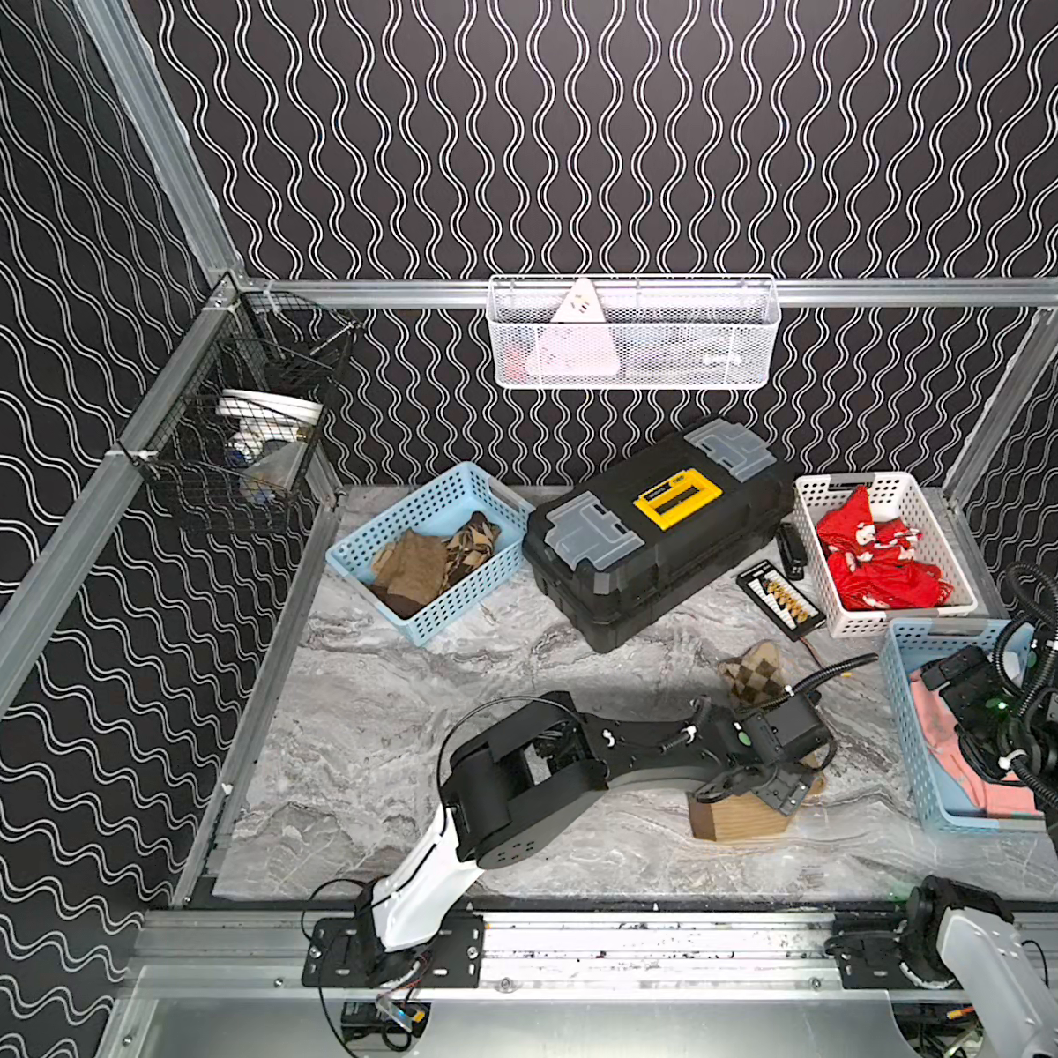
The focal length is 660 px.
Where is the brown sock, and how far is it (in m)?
(407, 571), 1.005 m
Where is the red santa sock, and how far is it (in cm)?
(851, 545), 103.4 cm
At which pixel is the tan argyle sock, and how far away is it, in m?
(474, 543), 1.064 m
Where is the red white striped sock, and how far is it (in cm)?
(877, 583), 100.1 cm
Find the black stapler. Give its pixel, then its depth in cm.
(791, 548), 110.2 cm
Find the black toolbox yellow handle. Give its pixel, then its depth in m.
(592, 549), 0.909 m
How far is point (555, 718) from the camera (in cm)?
52.6
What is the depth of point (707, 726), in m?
0.65
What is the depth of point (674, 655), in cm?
101.4
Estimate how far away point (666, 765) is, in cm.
56.9
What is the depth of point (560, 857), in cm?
83.0
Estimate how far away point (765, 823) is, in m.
0.85
